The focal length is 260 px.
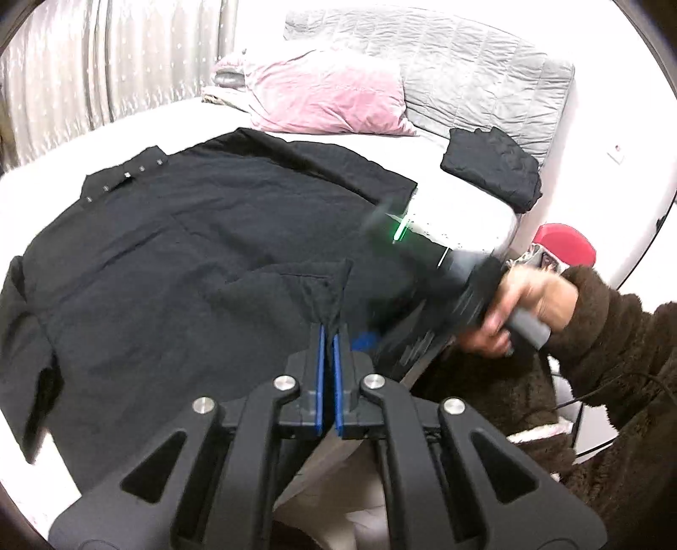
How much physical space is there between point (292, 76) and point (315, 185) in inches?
19.16

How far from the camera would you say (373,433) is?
0.220 feet

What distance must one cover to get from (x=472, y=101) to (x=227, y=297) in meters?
1.076

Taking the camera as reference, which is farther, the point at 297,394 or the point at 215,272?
the point at 215,272

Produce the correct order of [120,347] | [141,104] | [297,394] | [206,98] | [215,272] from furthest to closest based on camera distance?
1. [141,104]
2. [206,98]
3. [215,272]
4. [120,347]
5. [297,394]

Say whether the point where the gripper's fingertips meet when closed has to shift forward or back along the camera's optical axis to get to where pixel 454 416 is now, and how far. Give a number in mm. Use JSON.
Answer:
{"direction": "back", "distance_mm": 69}

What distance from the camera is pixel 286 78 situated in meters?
0.631

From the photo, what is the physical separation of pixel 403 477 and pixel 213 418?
0.053 metres

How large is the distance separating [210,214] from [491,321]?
375 mm

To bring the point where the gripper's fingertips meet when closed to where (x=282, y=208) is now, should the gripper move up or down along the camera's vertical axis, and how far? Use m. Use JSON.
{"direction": "up", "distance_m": 0.130}

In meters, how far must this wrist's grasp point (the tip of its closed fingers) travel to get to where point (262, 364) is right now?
0.110

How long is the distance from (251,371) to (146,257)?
0.716ft

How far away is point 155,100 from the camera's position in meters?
1.570

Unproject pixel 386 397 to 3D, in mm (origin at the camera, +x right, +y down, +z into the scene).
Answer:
(18, 38, 70)

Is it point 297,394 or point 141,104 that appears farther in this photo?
point 141,104

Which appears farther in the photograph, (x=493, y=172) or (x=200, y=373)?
(x=493, y=172)

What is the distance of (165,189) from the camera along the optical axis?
1.286 ft

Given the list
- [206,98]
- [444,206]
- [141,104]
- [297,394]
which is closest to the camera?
[297,394]

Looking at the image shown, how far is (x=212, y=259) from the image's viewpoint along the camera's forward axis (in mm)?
301

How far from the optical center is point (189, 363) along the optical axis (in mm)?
207

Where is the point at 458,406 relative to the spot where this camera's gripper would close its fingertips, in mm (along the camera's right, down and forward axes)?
(40, 7, -66)

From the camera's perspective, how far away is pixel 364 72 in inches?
27.72

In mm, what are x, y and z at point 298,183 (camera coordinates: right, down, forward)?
(-53, -156, 448)

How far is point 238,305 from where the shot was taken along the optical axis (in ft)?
0.827

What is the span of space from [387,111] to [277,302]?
82.7 cm

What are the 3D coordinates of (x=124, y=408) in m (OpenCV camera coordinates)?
(-0.183, 0.125, 0.157)

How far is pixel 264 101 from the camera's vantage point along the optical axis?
641 mm
